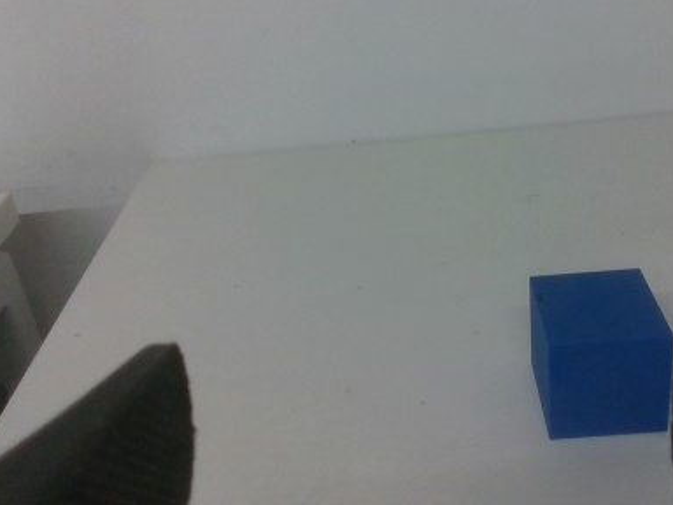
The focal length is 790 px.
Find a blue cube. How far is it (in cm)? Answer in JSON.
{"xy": [602, 339], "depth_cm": 32.6}
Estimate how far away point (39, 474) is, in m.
0.082
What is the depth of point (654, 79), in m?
0.636
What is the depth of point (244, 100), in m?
0.636
